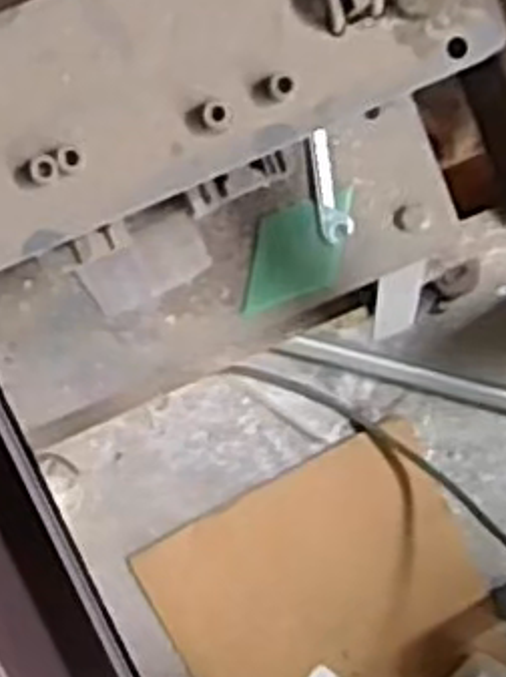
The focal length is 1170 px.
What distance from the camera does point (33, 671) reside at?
0.377 m

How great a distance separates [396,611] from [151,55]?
1.020 metres

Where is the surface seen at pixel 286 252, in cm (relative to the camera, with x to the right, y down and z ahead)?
(2.2, -5.9, 83.7)

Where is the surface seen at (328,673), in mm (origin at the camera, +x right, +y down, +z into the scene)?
(99, 435, 1491)

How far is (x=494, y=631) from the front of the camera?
149.4cm

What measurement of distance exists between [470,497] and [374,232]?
71.0 centimetres

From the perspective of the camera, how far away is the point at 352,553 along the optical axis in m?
1.486

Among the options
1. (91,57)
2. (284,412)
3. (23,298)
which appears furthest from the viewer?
(284,412)

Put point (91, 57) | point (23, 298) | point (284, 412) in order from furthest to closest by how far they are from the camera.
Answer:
point (284, 412) → point (23, 298) → point (91, 57)

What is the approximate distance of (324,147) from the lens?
0.824 meters

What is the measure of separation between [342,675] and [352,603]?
9.5 centimetres

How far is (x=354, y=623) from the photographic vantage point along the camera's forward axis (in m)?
1.491

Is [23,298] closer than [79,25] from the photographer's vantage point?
No

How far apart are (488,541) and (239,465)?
0.330 metres

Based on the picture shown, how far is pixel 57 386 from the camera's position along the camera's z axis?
0.805 m

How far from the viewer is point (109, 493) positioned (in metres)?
1.422

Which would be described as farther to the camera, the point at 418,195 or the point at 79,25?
the point at 418,195

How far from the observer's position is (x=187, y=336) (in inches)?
33.13

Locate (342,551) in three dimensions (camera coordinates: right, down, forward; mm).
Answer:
(115, 272, 1484)

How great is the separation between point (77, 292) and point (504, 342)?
2.656ft

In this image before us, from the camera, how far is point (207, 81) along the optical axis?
640 millimetres

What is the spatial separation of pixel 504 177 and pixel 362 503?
0.540 metres

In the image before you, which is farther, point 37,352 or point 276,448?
point 276,448
